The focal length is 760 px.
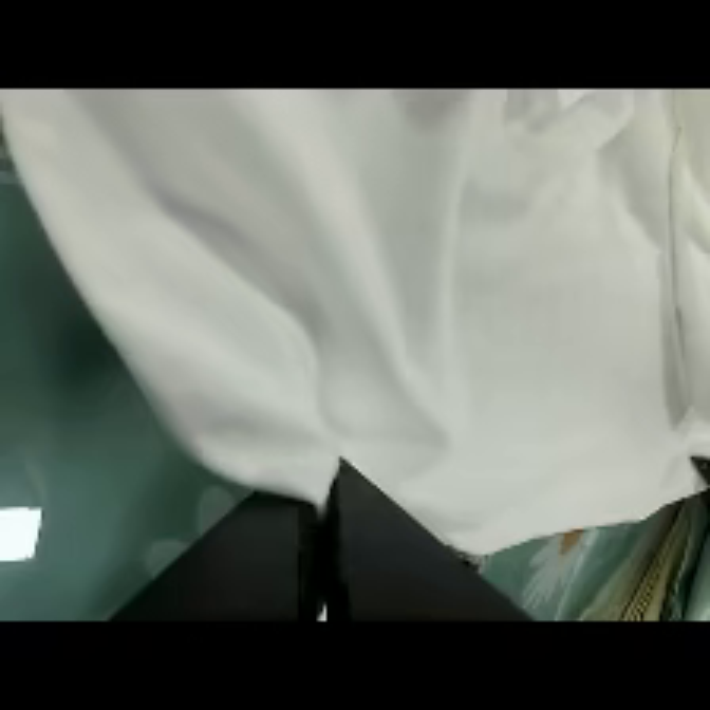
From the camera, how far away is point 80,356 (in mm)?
161

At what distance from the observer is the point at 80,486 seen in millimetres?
176

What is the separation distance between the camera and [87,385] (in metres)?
0.166

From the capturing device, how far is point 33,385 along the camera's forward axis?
15.6 cm

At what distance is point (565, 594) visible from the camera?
555mm

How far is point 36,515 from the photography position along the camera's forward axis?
0.556ft

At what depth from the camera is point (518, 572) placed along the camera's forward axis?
1.496ft

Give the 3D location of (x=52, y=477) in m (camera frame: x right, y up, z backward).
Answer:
(-0.062, -0.024, -0.169)

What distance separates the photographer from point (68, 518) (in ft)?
0.579

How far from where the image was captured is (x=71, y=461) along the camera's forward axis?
17.1 centimetres
